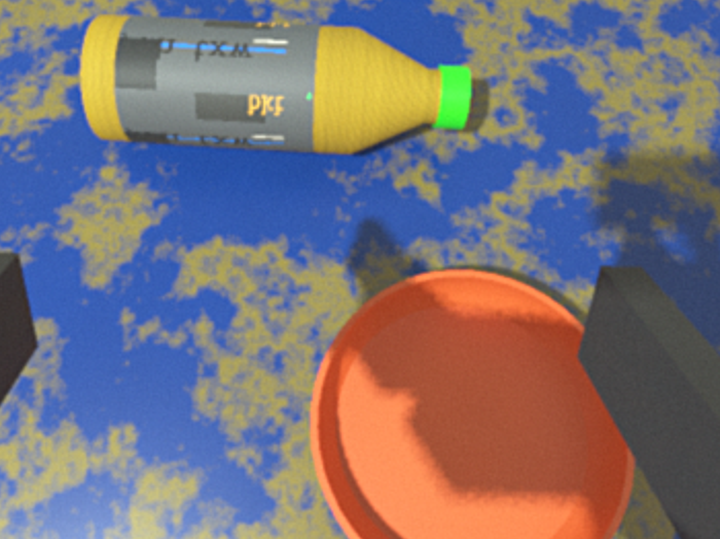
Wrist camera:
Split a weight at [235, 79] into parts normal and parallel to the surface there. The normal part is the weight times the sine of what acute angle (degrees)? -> 61°
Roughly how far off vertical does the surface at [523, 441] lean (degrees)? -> 90°
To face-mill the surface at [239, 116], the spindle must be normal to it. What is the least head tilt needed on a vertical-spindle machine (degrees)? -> 61°
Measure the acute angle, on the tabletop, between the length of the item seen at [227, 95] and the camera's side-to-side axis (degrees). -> 3°
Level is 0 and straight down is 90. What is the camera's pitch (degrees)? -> 71°
